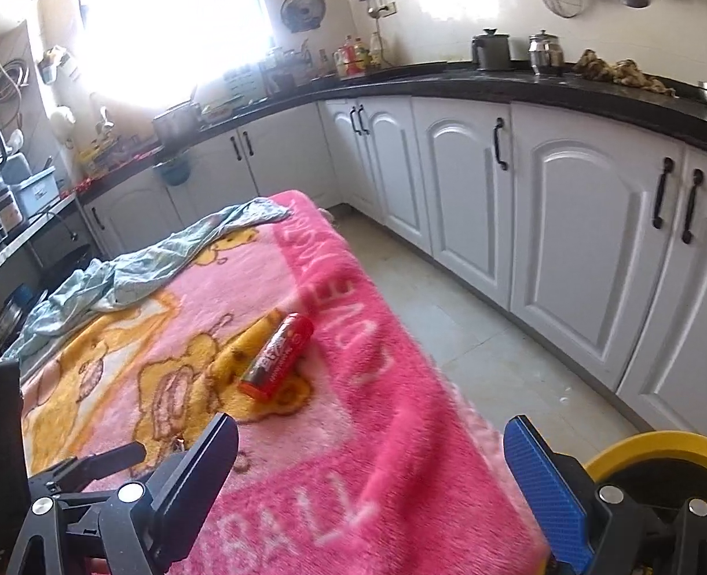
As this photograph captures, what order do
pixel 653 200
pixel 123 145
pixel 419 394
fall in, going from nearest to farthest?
pixel 419 394, pixel 653 200, pixel 123 145

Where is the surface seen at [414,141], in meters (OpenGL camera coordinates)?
(0.188, 0.466, -1.051)

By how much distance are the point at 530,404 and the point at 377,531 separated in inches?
31.33

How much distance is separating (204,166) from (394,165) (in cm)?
90.9

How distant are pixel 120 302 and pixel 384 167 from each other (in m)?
1.08

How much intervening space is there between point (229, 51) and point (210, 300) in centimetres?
200.4

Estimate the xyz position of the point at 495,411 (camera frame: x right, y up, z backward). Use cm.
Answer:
(37.2, -31.8, -83.5)

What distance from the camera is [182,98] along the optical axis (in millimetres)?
1391

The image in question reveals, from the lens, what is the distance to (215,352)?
374 millimetres

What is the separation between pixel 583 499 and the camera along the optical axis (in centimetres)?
6.0

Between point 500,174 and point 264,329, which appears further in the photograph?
point 500,174

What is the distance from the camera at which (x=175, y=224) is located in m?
1.58

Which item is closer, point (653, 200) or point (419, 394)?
point (419, 394)

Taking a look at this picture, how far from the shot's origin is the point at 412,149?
3.565ft

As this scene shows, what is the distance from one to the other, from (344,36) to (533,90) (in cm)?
188.5

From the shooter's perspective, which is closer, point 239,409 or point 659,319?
point 239,409

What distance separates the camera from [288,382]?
0.32m

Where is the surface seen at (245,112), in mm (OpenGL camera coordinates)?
(-547, 887, -1580)

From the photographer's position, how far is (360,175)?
1.58 meters

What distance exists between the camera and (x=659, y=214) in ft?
1.36

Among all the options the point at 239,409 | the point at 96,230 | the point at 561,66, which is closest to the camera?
the point at 239,409

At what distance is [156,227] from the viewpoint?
1.54 meters

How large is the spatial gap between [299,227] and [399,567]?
1.695 ft
